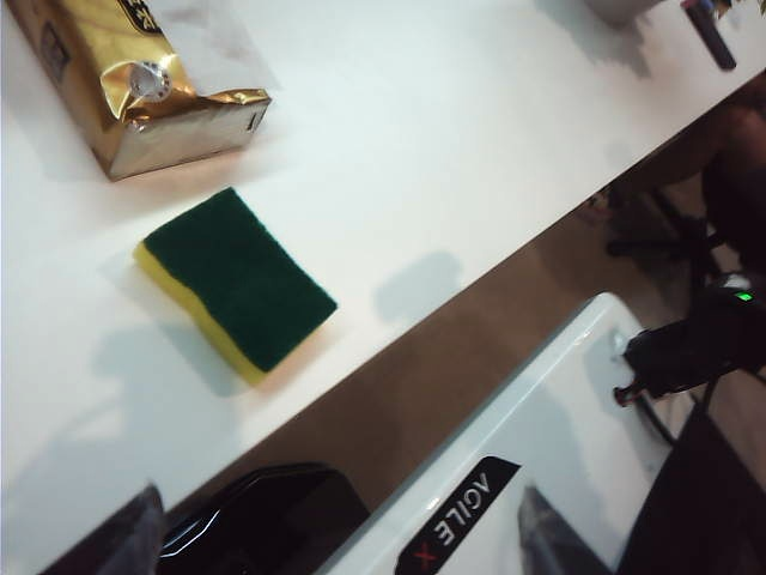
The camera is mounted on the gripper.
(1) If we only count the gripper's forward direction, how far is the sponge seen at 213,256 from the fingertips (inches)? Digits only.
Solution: 8.7
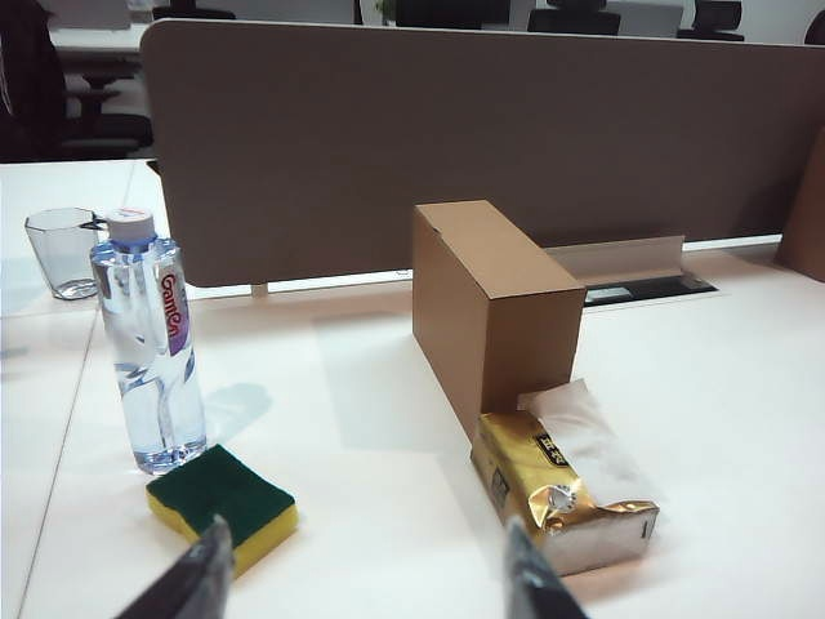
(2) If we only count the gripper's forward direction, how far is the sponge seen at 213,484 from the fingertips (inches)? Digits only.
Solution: 11.2
